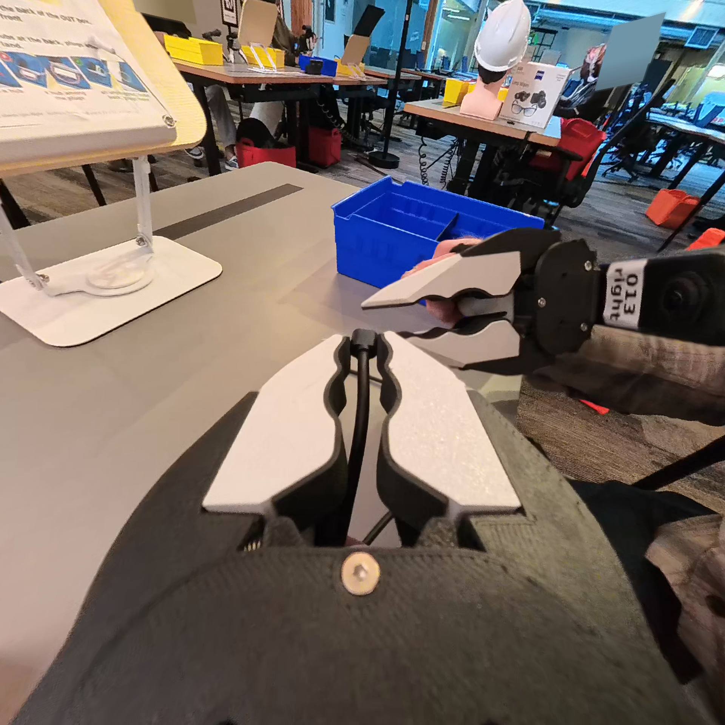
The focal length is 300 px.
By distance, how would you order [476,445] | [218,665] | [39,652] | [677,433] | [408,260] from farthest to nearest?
[677,433] > [408,260] > [39,652] > [476,445] > [218,665]

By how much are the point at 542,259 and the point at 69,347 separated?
448mm

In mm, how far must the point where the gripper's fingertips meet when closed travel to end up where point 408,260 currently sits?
314

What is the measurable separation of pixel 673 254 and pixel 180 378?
389 mm

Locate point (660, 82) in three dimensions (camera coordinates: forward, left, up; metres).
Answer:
(4.002, -3.922, 3.689)

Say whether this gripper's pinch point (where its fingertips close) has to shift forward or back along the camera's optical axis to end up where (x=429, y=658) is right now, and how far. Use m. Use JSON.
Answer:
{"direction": "back", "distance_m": 0.102}

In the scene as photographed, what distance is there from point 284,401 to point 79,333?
15.05 inches

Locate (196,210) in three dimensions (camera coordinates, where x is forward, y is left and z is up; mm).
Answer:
(588, 320, 293)

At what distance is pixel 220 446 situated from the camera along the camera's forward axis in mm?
76

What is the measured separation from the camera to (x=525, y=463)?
0.233 feet

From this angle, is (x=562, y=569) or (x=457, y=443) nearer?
(x=562, y=569)

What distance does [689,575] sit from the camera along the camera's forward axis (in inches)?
9.52

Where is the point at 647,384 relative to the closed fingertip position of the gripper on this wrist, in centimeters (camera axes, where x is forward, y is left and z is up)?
(15.4, -27.8, -3.2)

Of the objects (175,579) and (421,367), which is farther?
(421,367)

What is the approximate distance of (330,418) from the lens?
83mm

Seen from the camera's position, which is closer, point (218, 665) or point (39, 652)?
point (218, 665)

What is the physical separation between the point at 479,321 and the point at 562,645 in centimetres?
18.0

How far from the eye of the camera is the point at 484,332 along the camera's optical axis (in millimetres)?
191

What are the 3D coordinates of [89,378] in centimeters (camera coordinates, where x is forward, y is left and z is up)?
(30.2, 27.1, -1.6)

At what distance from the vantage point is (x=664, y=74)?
3.932 m

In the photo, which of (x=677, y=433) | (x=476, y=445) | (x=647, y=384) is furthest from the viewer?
(x=677, y=433)

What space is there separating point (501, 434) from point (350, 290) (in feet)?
1.358

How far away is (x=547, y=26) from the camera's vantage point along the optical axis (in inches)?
193.11

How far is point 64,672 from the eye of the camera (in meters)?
0.043

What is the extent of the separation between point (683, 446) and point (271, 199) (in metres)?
1.760

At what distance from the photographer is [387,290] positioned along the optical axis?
0.575 ft

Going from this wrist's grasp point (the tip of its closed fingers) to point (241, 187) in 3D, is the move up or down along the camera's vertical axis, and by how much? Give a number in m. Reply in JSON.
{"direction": "up", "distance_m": 0.387}
